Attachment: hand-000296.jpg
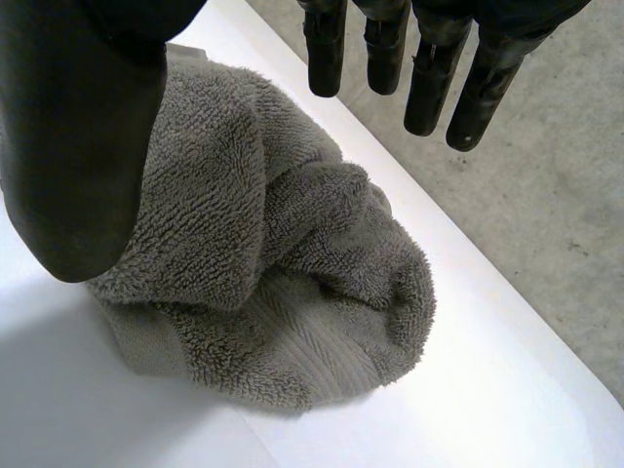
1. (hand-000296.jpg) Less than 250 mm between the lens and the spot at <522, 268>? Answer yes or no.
No.
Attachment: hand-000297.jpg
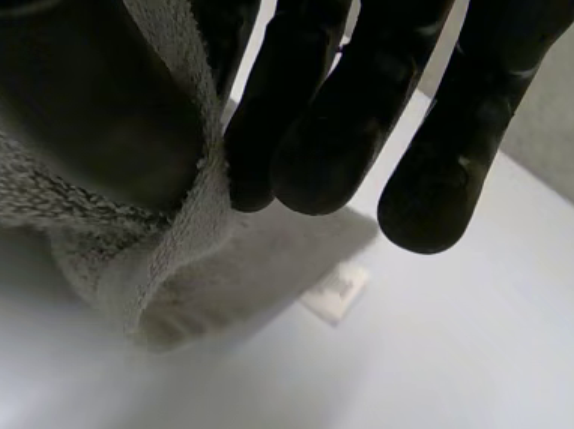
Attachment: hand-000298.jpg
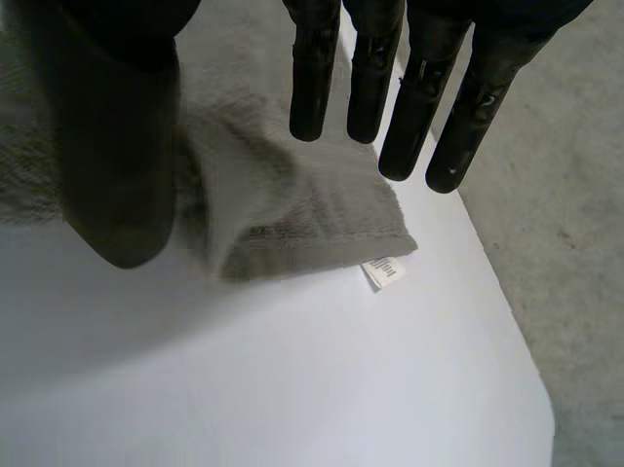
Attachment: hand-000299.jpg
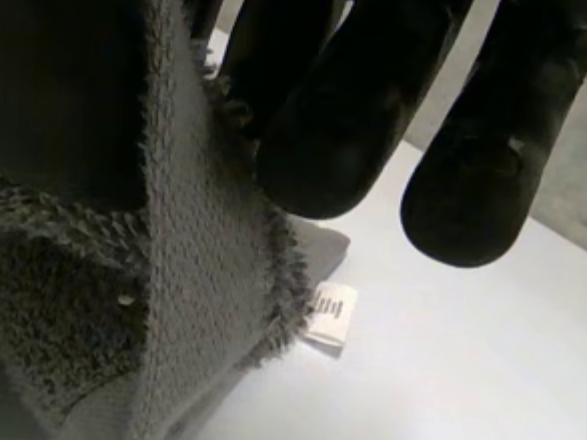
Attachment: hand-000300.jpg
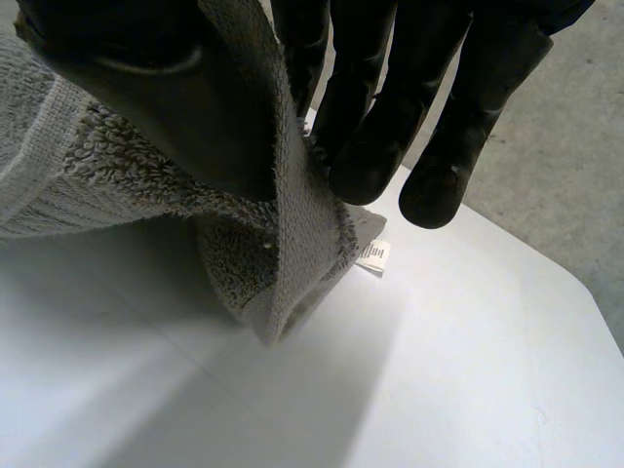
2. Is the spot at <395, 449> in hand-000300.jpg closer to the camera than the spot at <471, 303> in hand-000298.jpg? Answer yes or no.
Yes.
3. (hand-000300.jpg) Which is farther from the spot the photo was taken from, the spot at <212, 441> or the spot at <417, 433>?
The spot at <417, 433>.
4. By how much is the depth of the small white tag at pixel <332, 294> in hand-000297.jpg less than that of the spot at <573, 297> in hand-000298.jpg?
221 mm.
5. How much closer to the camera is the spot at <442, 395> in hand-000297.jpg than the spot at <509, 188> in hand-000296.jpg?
292 mm.
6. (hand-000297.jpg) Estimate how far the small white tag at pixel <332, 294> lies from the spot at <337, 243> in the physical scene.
38 mm.
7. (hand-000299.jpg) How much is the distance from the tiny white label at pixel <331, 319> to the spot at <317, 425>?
69 mm.
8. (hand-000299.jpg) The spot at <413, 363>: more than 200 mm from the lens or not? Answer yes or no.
Yes.
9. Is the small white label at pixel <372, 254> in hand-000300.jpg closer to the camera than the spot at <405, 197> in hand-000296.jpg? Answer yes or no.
Yes.
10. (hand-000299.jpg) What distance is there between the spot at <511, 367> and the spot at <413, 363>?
68 mm.
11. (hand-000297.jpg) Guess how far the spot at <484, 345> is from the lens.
346 mm.
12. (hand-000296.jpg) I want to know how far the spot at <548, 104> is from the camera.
542 mm.
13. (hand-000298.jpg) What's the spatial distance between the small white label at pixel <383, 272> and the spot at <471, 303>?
198 mm.
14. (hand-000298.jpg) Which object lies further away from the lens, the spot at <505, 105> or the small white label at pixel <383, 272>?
The spot at <505, 105>.
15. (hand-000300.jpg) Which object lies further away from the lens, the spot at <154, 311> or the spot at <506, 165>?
The spot at <506, 165>.
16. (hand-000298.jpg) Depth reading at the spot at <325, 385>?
208 mm.
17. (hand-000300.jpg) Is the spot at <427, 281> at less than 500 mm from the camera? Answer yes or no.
Yes.
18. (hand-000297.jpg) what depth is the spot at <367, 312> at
315 mm.
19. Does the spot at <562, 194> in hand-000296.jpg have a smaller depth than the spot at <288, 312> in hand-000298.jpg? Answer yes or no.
No.
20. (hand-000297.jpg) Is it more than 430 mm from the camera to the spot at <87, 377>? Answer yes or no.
No.
